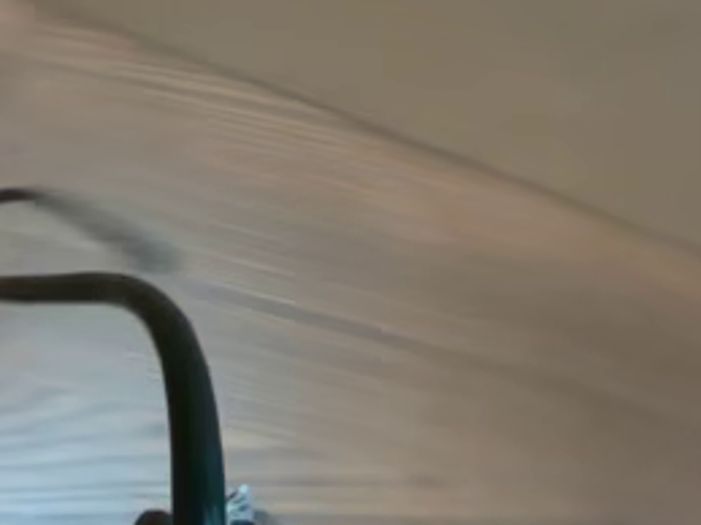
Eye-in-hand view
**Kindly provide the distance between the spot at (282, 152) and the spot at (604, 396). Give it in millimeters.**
The distance is about 317 millimeters.

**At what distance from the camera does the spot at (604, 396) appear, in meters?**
It's 0.721 meters away.

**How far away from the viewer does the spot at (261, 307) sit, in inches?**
Close to 22.8 inches.

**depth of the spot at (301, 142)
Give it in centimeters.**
Around 64.6 centimeters.

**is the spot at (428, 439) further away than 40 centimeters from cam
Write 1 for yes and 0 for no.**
1

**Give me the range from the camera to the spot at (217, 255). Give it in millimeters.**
It's roughly 576 millimeters from the lens.

